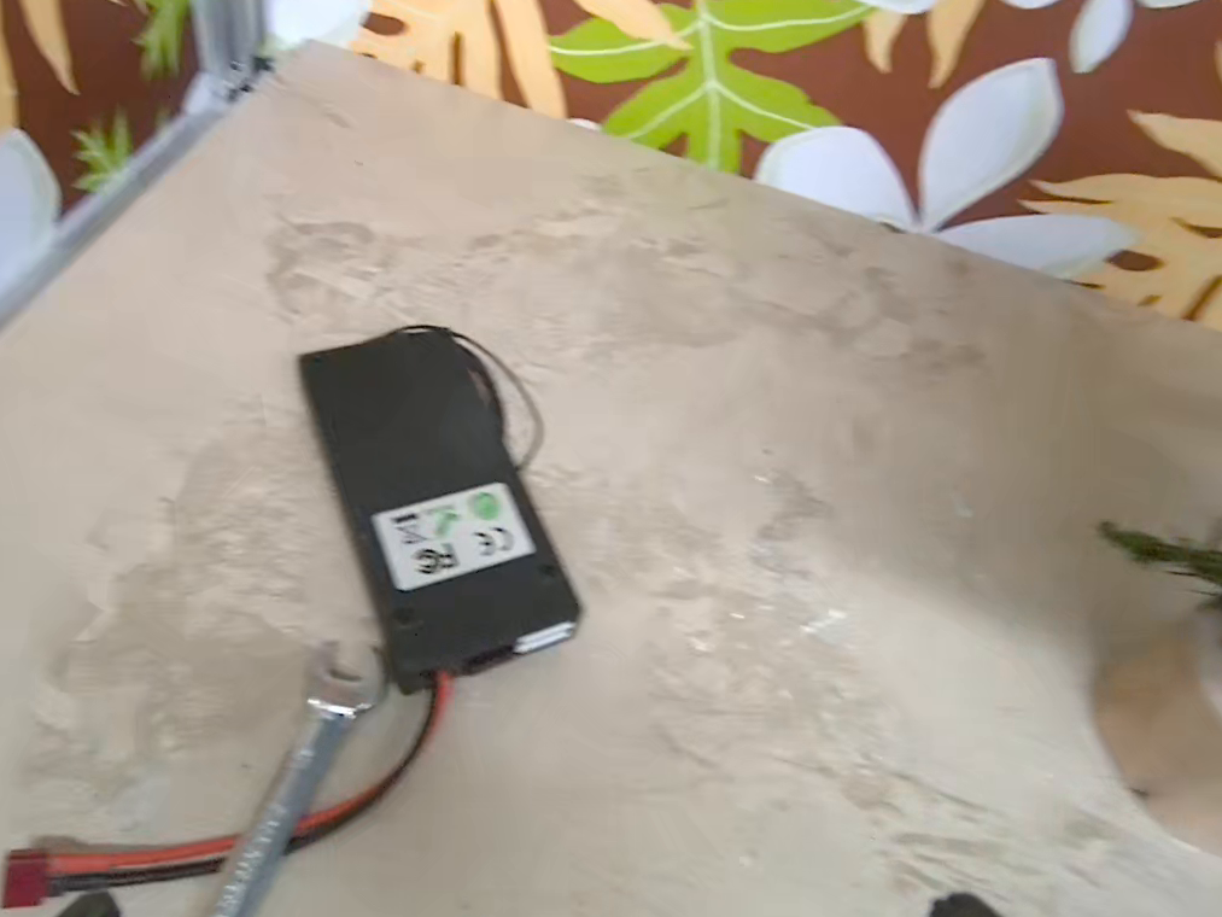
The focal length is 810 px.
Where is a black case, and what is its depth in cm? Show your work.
Location: (399, 391)
Endpoints: (348, 526), (517, 475)
Size in pixels = √((517 - 348)² + (526 - 475)²) = 177 px
Real size ≈ 6.5 cm
Distance from the camera = focal length · real size / size in pixels = 810 · 6.5 / 177 = 29.7 cm
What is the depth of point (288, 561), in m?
0.301
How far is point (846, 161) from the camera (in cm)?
51.6
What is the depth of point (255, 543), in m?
0.304
